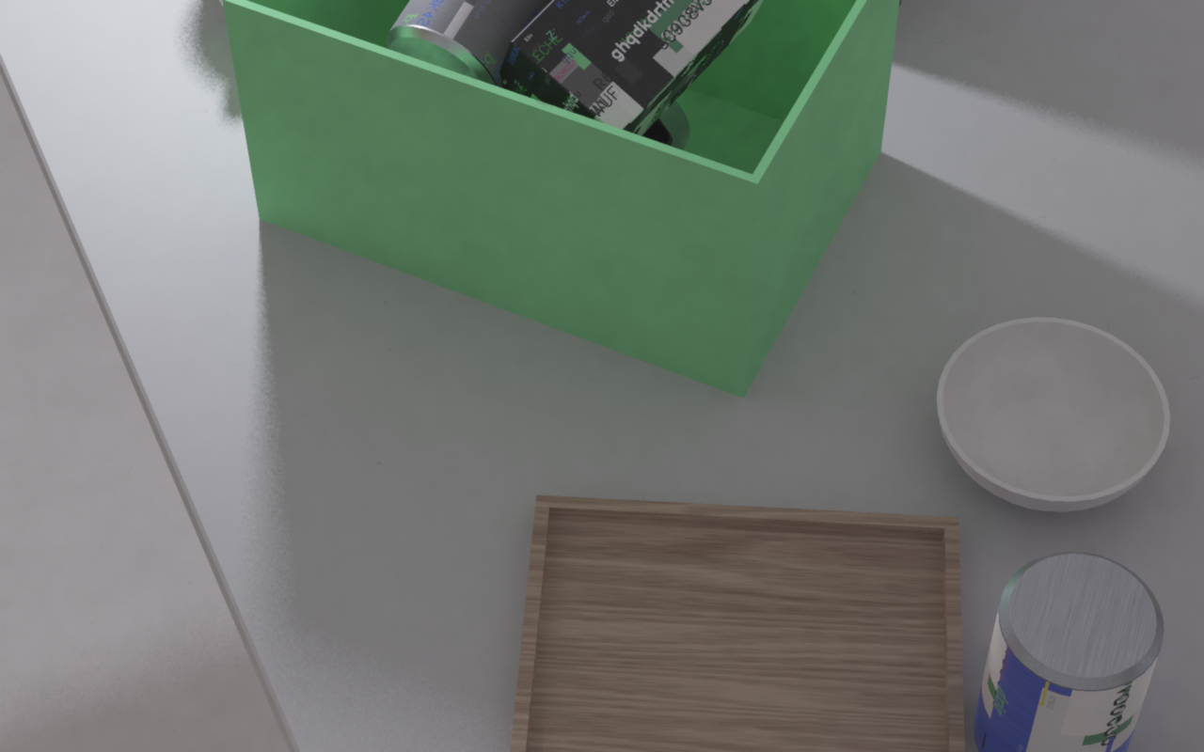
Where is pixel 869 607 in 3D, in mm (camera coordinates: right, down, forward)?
(134, 116, 1255)

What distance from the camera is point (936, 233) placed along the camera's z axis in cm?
141.2

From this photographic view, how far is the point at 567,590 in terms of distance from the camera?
1.26 metres

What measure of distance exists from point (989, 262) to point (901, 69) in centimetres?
15.7

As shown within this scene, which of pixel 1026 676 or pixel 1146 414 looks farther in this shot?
pixel 1146 414

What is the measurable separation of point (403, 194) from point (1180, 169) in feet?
1.48

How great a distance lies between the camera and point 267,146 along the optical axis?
4.478 ft

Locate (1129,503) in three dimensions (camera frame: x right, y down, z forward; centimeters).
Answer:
(27.4, 6.6, 129.7)

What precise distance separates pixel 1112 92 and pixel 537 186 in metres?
0.39

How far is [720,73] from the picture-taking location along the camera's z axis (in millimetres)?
1456

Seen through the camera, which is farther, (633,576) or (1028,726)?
(633,576)

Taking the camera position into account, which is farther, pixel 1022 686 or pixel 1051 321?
pixel 1051 321

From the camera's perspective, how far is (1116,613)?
112.6 centimetres

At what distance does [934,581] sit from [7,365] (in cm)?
134.0

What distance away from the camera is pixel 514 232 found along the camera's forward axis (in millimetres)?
1323

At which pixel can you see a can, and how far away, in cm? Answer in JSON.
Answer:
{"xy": [1069, 657], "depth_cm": 111.1}

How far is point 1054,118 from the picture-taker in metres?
1.47

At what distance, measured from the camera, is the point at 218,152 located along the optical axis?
1453mm
